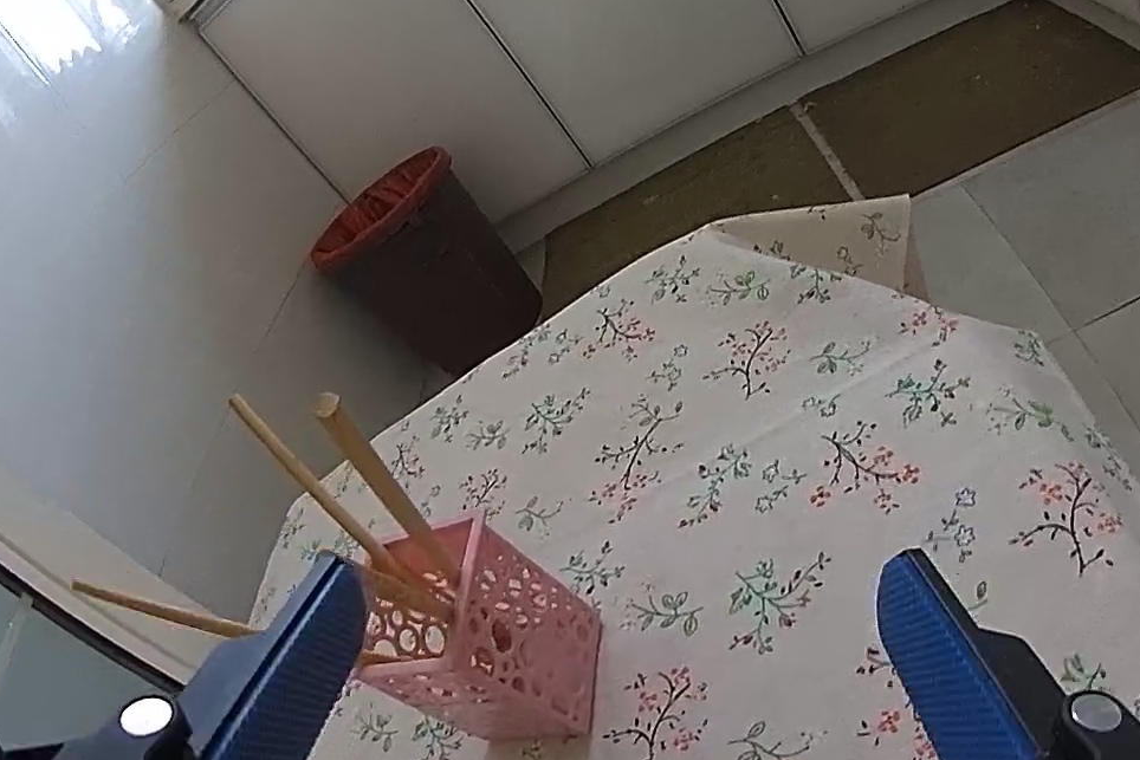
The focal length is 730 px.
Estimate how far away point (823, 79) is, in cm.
111.3
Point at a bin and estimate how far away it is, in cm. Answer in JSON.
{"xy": [416, 253], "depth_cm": 97.7}
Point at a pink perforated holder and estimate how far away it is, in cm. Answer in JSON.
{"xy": [516, 654], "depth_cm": 29.3}
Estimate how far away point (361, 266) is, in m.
0.968
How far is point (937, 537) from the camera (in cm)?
28.7
